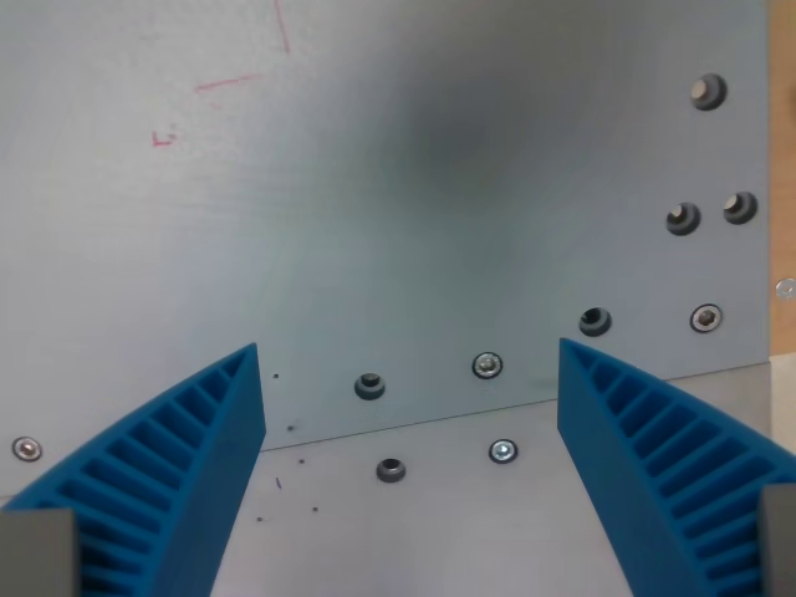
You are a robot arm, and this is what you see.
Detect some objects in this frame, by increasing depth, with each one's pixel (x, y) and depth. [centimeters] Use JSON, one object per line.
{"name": "metal screw", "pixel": [699, 88], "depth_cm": 38.2}
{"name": "metal screw", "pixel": [734, 202], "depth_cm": 40.4}
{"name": "metal screw", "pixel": [704, 319], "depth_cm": 43.1}
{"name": "metal screw", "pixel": [486, 365], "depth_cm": 43.9}
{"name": "metal screw", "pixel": [368, 379], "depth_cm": 44.2}
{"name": "metal screw", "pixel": [25, 448], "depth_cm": 45.9}
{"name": "metal screw", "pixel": [501, 450], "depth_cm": 46.1}

